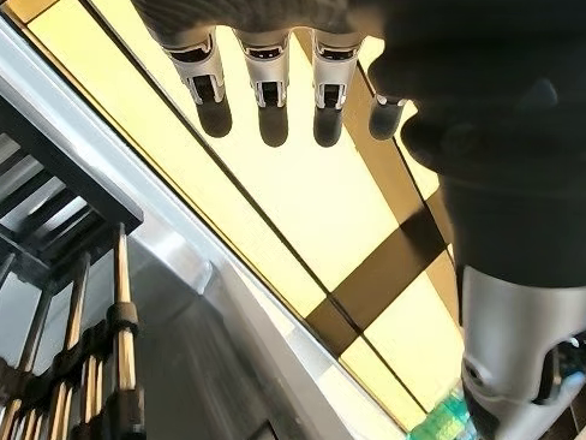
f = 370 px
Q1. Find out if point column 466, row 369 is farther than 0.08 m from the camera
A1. Yes

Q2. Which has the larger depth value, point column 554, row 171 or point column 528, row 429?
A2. Point column 528, row 429

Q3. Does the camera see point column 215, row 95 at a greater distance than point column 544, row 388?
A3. Yes

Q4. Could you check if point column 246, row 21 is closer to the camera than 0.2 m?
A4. Yes

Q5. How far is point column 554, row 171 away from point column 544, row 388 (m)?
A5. 0.06 m

